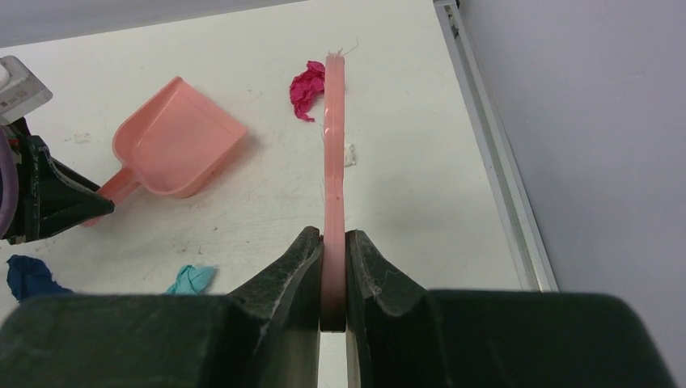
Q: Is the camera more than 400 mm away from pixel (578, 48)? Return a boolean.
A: False
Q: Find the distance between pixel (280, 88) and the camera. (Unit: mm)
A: 476 mm.
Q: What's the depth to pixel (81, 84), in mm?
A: 517 mm.
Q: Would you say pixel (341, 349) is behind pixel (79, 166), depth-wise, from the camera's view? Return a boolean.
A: False
